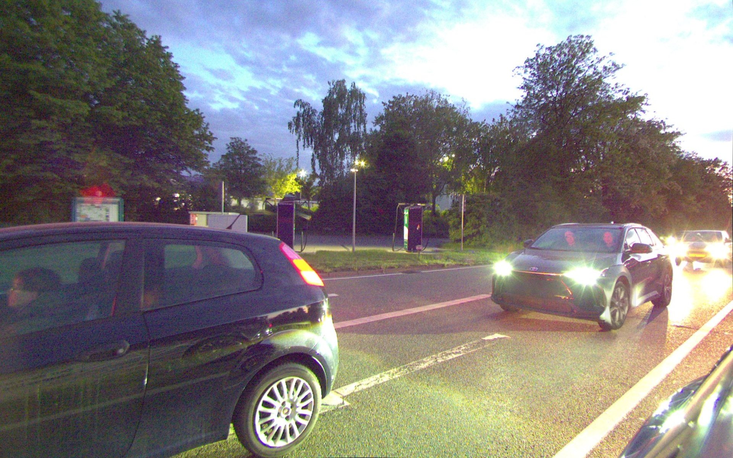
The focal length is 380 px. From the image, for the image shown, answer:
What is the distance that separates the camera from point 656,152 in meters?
34.5

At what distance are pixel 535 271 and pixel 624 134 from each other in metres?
38.0

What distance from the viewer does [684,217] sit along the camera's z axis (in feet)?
195

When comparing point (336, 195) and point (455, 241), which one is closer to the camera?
point (455, 241)

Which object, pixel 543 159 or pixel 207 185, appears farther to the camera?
pixel 207 185

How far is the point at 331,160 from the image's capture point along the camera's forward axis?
36.0 m

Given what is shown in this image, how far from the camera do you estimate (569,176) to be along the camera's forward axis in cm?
2937

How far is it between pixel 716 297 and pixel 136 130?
23690mm

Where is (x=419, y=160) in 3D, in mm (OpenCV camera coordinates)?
(5682, -6101, 37219)

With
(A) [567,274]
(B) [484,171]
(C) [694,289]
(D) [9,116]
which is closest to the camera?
(A) [567,274]

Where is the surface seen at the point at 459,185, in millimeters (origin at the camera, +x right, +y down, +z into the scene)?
(10654, -4136, 41400)

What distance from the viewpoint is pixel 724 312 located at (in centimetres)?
676

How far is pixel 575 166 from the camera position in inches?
1159

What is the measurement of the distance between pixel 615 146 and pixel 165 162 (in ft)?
114

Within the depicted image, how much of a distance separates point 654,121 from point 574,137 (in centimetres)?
1009

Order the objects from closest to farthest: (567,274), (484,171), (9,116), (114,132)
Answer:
1. (567,274)
2. (9,116)
3. (114,132)
4. (484,171)

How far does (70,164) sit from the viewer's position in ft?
63.6

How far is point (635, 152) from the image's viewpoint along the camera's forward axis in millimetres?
34837

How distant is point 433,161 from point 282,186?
121ft

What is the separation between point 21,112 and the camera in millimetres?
16203

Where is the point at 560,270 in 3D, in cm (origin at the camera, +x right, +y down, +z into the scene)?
(284, 62, 542)

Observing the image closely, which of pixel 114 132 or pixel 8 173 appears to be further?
pixel 114 132

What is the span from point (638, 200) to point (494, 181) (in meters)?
24.0
